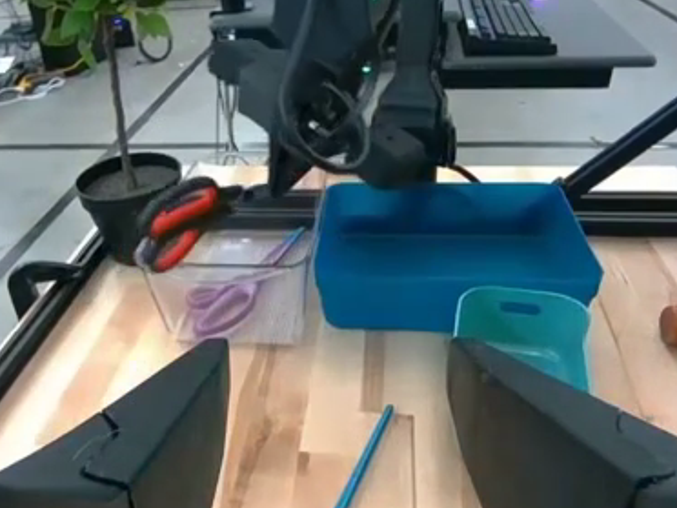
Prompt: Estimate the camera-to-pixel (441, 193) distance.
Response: 26.7 inches.

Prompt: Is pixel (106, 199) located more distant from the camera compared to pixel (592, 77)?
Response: no

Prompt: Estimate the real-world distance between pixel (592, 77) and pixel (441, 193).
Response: approx 22.8 inches

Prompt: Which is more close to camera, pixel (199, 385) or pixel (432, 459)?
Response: Pixel (199, 385) is nearer.

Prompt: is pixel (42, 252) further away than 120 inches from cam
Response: no

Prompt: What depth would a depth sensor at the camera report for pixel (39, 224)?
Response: Pixel (39, 224) sits about 98.8 inches away.

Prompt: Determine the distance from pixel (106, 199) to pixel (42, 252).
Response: That's roughly 77.9 inches.

